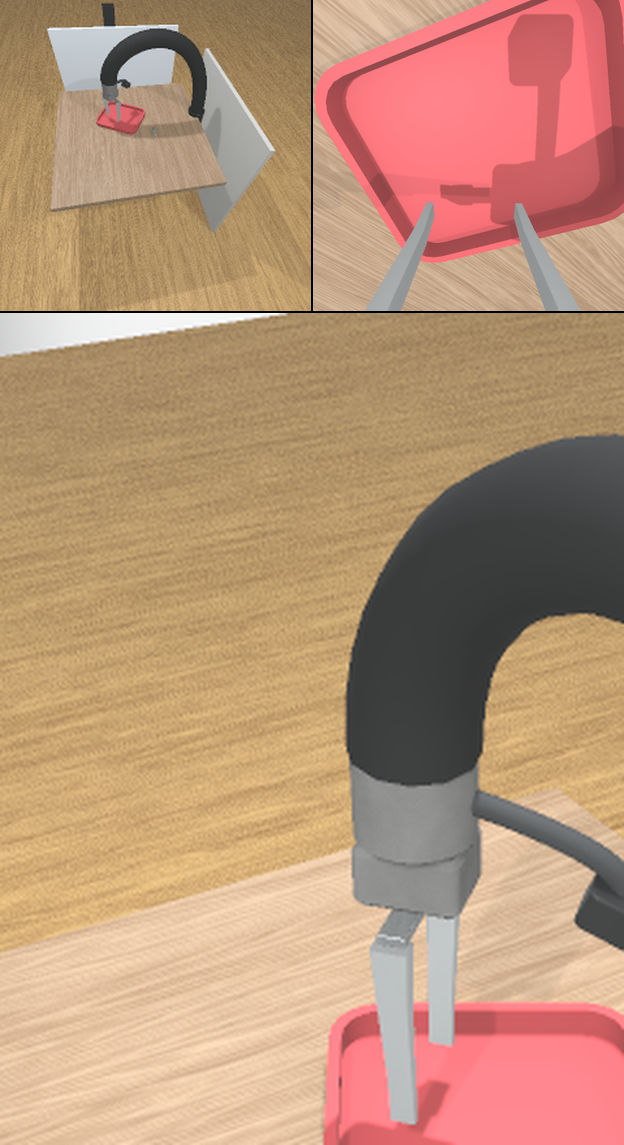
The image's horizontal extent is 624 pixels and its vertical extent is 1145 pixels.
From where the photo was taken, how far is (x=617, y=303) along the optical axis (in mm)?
237

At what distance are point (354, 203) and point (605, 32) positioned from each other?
251mm

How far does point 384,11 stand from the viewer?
0.436 ft

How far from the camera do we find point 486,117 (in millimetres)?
153

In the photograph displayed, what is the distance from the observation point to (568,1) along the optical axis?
123 mm

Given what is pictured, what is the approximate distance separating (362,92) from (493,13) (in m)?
0.11

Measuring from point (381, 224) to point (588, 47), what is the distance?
238 millimetres

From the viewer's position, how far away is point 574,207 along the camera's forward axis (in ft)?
0.60

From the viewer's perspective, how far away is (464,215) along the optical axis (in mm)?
190

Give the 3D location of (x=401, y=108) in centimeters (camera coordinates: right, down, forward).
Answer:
(-5.3, -3.7, 15.4)

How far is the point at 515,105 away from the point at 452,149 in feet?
0.21

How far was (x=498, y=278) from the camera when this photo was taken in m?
0.23

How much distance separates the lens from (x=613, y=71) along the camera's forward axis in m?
0.13

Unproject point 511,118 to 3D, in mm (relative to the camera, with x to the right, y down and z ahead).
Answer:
(35, -30, 153)

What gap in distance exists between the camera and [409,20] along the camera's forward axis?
134 mm

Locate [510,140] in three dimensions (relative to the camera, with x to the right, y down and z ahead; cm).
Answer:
(3.5, -1.3, 16.0)

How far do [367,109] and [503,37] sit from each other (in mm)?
115
